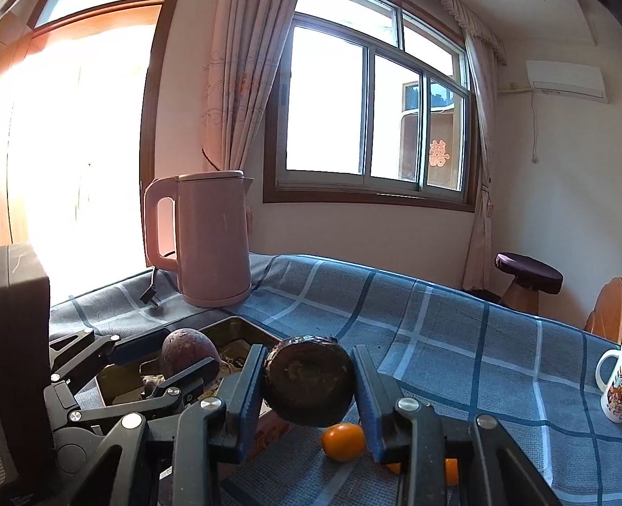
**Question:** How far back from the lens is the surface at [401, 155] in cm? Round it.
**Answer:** 168

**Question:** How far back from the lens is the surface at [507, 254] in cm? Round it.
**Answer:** 174

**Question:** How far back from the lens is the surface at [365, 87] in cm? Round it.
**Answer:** 137

